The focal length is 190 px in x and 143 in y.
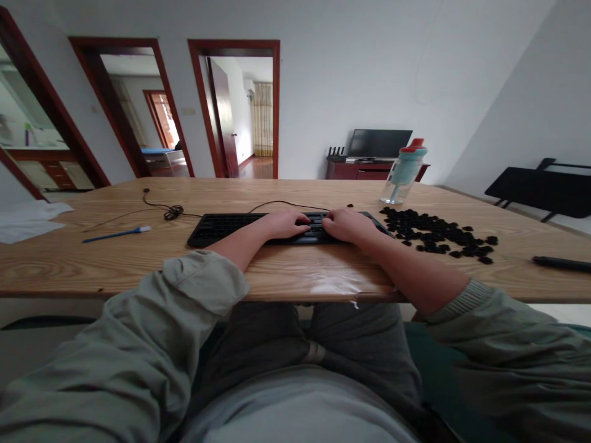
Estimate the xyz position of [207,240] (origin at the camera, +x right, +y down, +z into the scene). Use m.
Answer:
(-0.180, 0.050, 0.374)

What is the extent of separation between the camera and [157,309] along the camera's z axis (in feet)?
0.603

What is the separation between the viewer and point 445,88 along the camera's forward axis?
191.9cm

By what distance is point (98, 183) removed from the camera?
6.852ft

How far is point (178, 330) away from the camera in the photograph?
0.187 m

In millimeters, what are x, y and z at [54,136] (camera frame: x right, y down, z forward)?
(-2953, -1375, 2053)

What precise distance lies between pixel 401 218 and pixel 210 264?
49.5 cm

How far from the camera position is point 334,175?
2416mm

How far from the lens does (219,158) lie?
2540mm

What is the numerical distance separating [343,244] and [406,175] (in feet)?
1.265

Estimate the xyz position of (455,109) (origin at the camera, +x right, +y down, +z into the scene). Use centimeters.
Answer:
(160.8, -150.7, 204.1)

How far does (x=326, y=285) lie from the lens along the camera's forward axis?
29.6 cm

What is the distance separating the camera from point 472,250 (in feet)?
1.328

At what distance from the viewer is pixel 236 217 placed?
456 mm

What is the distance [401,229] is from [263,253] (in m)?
0.330
